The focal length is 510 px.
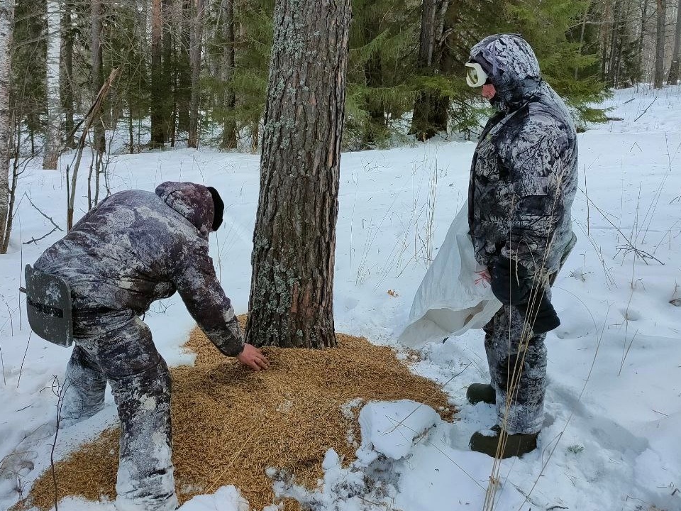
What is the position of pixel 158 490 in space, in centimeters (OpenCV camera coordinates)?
(-73, 94, 201)

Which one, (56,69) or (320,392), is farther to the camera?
(56,69)

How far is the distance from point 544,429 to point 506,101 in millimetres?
1531

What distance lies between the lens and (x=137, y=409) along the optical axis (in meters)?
2.07

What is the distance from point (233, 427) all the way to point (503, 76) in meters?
1.94

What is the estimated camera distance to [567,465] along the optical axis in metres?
2.32

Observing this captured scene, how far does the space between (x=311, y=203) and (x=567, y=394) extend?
171 centimetres

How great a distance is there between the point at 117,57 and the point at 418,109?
932cm

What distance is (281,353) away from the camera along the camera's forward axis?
2882mm

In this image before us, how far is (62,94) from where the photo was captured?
13884 mm

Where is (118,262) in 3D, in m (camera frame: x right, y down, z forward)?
(-0.90, 0.03, 2.02)

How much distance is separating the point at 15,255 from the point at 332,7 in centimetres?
554

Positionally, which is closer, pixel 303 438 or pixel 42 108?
pixel 303 438

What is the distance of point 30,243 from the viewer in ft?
22.2

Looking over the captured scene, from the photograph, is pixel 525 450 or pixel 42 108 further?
pixel 42 108

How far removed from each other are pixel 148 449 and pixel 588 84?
38.5 feet

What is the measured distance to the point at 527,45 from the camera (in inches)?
88.8

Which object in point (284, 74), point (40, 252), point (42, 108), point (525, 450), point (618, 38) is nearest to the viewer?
point (525, 450)

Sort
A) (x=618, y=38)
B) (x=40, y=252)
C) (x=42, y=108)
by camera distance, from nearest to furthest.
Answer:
(x=40, y=252) < (x=42, y=108) < (x=618, y=38)

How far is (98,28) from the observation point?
14.7 metres

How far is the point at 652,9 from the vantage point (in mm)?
33351

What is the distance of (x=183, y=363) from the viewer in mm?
3184

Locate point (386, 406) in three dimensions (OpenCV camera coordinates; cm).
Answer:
(22, 73, 253)
